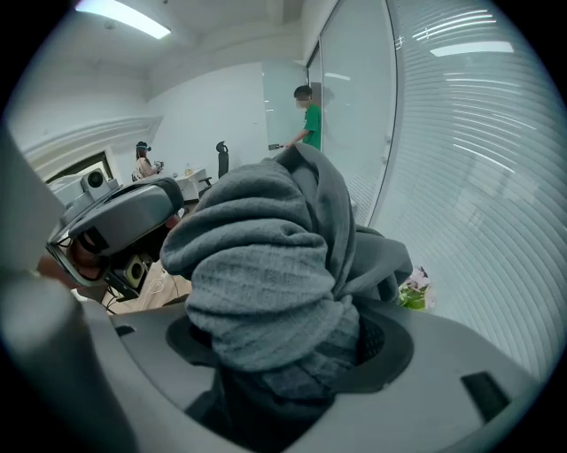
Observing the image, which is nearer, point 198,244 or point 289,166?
point 198,244

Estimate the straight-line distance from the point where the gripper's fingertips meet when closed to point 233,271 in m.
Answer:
0.06

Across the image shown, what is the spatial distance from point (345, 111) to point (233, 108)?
2.03 metres

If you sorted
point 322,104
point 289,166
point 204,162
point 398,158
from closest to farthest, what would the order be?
1. point 289,166
2. point 398,158
3. point 322,104
4. point 204,162

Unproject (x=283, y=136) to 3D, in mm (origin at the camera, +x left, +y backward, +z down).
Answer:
(18, -2097, -1606)

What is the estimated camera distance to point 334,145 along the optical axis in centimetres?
105.7

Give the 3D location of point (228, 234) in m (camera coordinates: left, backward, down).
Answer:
(0.032, -0.071, 0.004)

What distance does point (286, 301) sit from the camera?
61 mm

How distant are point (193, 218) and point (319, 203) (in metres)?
0.09

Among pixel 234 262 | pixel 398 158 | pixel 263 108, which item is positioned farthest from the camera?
pixel 263 108

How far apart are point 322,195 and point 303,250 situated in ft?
0.14

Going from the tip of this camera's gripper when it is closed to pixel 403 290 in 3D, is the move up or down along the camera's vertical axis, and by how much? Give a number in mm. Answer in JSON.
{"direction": "down", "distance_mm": 112}

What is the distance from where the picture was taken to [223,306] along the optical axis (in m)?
0.06

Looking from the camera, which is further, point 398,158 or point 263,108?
point 263,108

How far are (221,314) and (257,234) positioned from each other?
4.7 centimetres

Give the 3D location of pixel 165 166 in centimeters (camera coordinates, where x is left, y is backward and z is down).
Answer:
(260.2, -218.8, -132.7)

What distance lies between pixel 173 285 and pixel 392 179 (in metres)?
2.13

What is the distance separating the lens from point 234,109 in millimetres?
1749

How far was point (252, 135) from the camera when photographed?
6.734 feet

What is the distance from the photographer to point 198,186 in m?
2.42

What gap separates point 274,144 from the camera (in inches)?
84.99

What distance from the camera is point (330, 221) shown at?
0.09 m

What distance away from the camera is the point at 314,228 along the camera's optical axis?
95 millimetres

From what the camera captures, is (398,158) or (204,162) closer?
(398,158)

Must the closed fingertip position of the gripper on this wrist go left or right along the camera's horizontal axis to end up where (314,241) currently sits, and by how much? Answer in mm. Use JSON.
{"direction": "right", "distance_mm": 25}

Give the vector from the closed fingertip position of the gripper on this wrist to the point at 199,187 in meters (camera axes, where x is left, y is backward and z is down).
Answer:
(1.753, -2.334, -0.893)

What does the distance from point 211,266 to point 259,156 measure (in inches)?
103.36
